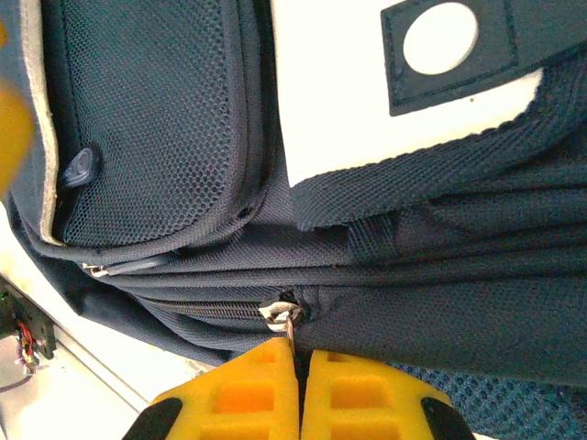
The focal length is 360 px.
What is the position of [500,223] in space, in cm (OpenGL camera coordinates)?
(4.1, 0.0, -7.0)

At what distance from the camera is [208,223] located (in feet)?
0.34

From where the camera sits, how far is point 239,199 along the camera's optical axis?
0.336ft

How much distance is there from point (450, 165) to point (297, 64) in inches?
1.86

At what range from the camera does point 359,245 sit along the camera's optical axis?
85 mm

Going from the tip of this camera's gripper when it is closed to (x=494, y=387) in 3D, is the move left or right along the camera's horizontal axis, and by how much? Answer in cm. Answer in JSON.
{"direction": "right", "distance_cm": 4.7}

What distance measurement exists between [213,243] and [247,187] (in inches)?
0.94

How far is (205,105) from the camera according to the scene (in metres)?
0.10

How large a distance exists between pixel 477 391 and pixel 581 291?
1.48 inches

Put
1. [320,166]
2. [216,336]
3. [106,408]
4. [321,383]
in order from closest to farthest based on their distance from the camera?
[321,383] → [320,166] → [216,336] → [106,408]

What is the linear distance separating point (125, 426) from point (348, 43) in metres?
0.51

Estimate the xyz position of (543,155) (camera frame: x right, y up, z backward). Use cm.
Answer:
(4.7, 1.3, -6.7)

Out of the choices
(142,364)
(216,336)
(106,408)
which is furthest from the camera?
(106,408)

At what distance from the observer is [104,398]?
455mm

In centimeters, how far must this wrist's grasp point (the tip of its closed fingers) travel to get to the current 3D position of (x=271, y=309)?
1.4

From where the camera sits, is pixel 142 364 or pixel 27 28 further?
pixel 142 364

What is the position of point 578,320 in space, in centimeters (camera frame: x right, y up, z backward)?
(5.0, -1.7, -6.3)

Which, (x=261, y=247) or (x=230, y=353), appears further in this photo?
(x=230, y=353)

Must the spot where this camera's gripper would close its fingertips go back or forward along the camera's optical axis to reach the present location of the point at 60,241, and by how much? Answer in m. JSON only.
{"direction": "forward", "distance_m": 0.054}

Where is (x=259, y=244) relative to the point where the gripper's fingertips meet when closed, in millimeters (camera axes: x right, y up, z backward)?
(-11, 29, -12)

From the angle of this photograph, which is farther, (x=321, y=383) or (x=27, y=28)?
(x=27, y=28)

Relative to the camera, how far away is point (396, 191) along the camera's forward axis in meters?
0.08

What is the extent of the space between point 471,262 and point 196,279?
8.1cm

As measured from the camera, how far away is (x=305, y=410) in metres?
0.06

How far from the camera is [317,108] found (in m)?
0.09

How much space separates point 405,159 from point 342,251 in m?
0.03

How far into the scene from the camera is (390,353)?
0.249 feet
